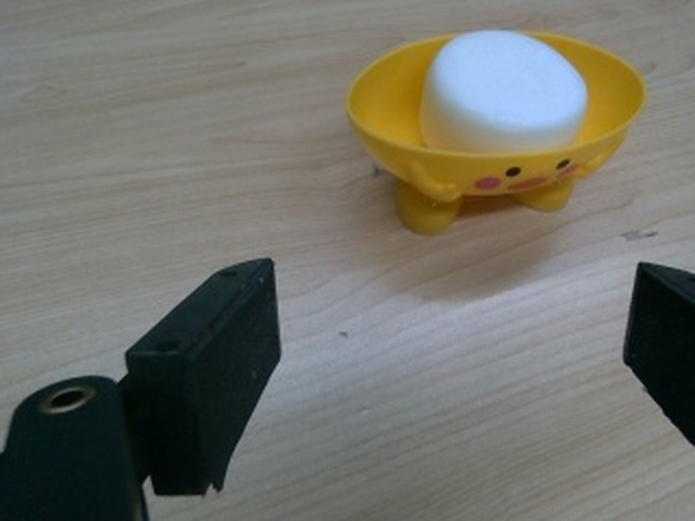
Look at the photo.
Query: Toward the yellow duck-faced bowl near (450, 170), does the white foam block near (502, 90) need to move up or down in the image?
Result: down
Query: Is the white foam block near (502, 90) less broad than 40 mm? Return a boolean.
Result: false
